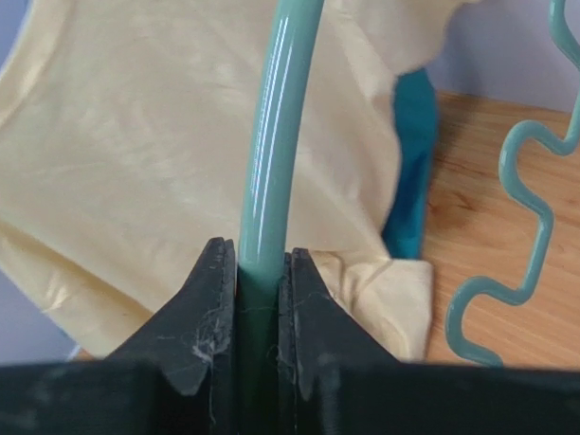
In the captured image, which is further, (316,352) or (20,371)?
(316,352)

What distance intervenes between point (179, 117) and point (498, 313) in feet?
1.174

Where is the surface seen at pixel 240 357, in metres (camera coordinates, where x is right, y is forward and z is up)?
(-0.006, 0.080, -0.018)

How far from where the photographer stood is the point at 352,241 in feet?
2.158

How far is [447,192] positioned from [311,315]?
24.86 inches

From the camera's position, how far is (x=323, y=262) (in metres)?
0.668

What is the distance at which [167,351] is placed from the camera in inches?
3.23

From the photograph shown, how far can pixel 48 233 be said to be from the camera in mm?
529

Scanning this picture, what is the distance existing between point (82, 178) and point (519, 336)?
42.5cm

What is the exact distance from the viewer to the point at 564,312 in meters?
0.571

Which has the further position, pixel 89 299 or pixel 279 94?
pixel 89 299

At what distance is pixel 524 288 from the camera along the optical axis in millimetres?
593

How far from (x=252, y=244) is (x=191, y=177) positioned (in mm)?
435

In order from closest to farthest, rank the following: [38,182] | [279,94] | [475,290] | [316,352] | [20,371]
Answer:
[20,371] → [316,352] → [279,94] → [38,182] → [475,290]

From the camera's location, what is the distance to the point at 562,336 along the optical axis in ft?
1.846

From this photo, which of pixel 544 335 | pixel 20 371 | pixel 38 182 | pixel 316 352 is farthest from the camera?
pixel 544 335

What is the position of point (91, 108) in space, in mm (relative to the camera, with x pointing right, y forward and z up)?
(-160, 482, 88)

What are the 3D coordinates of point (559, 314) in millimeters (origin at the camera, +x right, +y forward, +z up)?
(247, 572, -88)

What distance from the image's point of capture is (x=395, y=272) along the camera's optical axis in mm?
660

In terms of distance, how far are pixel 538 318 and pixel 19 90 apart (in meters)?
0.495

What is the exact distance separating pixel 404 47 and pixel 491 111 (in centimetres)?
25.0

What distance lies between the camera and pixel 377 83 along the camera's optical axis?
524mm

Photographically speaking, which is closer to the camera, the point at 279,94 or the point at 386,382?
the point at 386,382
